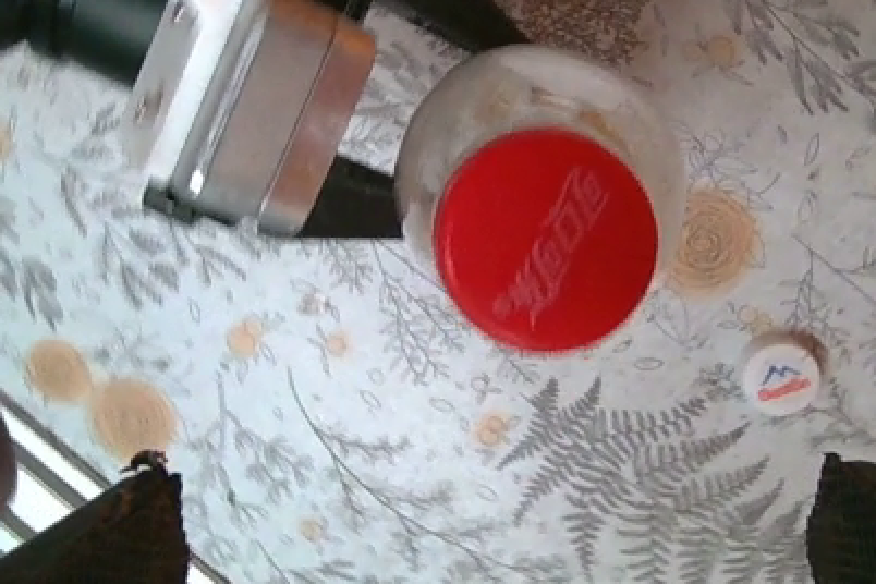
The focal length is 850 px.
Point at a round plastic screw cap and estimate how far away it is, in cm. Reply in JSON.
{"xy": [543, 240], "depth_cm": 11.8}
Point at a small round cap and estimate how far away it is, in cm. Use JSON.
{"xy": [779, 382], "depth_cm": 34.8}
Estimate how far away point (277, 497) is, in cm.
38.6
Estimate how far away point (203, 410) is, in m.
0.382
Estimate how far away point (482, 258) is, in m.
0.118
